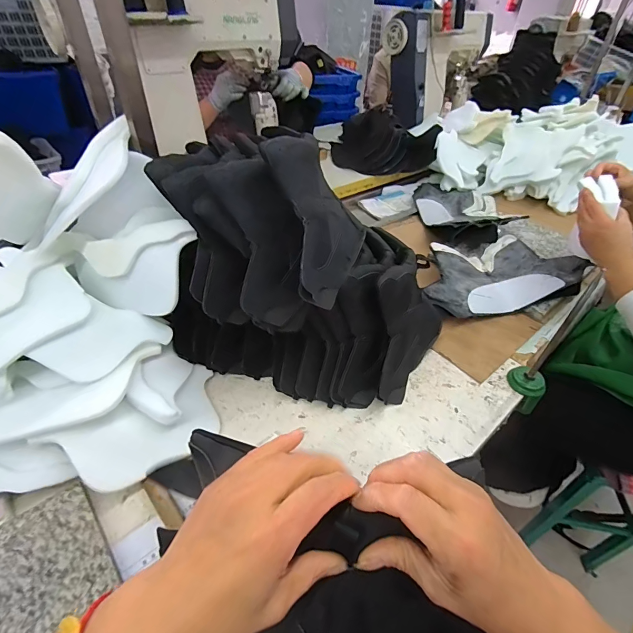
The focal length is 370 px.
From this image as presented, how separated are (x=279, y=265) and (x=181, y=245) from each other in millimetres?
140

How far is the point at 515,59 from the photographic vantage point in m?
1.873

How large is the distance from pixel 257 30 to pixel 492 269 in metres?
0.880

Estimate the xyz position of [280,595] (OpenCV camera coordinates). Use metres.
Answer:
(-0.020, 0.155, 0.204)

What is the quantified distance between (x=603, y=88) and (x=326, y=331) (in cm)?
249.8

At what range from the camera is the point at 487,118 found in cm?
121.3

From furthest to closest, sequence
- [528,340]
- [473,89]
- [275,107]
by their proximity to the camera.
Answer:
[473,89]
[275,107]
[528,340]

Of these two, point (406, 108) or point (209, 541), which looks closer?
point (209, 541)

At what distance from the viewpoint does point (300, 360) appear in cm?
58.9

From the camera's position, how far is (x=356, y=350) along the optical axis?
1.873 ft

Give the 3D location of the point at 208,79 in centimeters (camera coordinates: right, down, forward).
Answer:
(-35.5, -78.2, 123.9)

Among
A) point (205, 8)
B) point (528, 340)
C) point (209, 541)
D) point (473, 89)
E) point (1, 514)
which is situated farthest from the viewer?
point (473, 89)

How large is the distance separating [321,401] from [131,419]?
268mm

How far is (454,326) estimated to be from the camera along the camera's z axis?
711 millimetres

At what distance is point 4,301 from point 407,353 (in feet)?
1.857

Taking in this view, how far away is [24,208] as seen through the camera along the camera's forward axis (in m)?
0.532

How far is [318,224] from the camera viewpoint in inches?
19.64

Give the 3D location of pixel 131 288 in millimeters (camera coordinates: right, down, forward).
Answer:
(-263, -39, 540)

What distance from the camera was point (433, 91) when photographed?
150.2 cm

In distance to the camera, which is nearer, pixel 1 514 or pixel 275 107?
pixel 1 514

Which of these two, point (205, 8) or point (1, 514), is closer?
point (1, 514)

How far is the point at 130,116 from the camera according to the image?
52.1 centimetres

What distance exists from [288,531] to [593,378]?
786 millimetres
